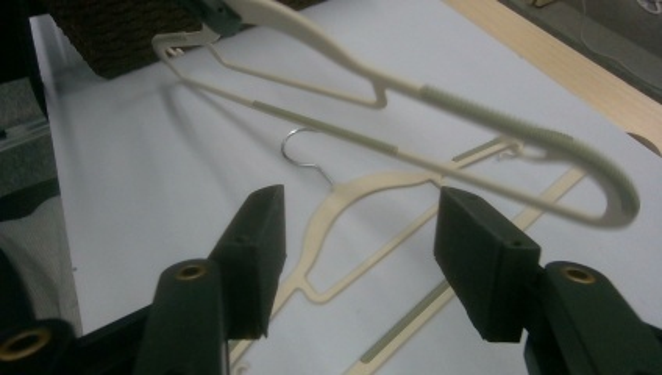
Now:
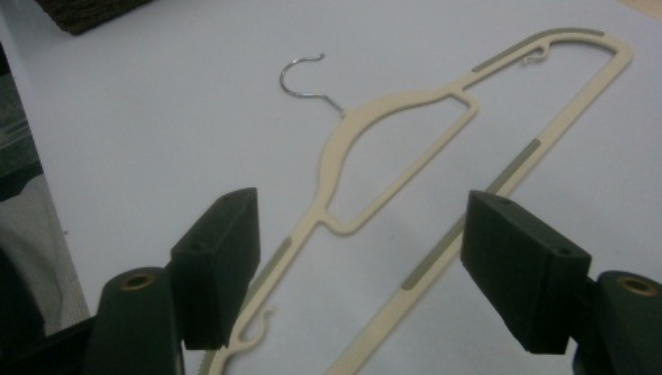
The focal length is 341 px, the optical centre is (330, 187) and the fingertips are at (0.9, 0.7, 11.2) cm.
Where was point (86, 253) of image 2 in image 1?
[90, 291]
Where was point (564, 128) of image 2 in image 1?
[525, 226]
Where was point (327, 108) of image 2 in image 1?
[319, 180]
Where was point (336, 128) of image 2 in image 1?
[325, 200]
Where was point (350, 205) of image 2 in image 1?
[327, 276]
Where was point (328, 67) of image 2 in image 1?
[324, 143]
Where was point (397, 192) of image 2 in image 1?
[370, 269]
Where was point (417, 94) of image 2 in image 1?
[401, 176]
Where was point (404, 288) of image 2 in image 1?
[362, 361]
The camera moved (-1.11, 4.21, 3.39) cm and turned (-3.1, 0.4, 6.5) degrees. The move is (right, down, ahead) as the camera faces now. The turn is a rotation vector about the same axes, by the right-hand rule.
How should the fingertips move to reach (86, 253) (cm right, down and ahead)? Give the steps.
Match in image 1: (90, 291)
Lens distortion: small
Corrected for the turn = (90, 291) rotated by (3.1, -0.4, -6.5) degrees = (103, 298)
Disparity in y = 298 - 253 = 45 px
Pixels from centre = 298 - 187 = 111 px
Depth = (focal length × move down - pixels from centre × move ahead) / disparity = (341 × 4.21 - 111 × 3.39) / 45 = (1435.61 - 376.29) / 45 = 1059.32 / 45 = 23.5 cm
Right of the camera ≈ -17.0 cm
Down from the camera ≈ 4.7 cm
Offset = (right, down, depth) - fingertips = (-17.0, 4.7, 23.5) - (0.9, 0.7, 11.2) = (-17.9, 4.0, 12.3) cm
Is that point where the fingertips would close? no
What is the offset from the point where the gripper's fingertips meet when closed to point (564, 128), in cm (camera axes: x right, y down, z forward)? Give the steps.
Match in image 1: (525, 226)
Lens distortion: small
Corrected for the turn = (525, 226) rotated by (3.1, -0.4, -6.5) degrees = (523, 185)
Disparity in y = 185 - 128 = 57 px
Pixels from centre = 185 - 187 = -2 px
Depth = (focal length × move down - pixels from centre × move ahead) / disparity = (341 × 4.21 - (-2) × 3.39) / 57 = (1435.61 - (-6.78)) / 57 = 1442.39 / 57 = 25.3 cm
Right of the camera ≈ 17.5 cm
Down from the camera ≈ -4.4 cm
Offset = (right, down, depth) - fingertips = (17.5, -4.4, 25.3) - (0.9, 0.7, 11.2) = (16.6, -5.1, 14.1) cm
Is that point where the fingertips would close? no
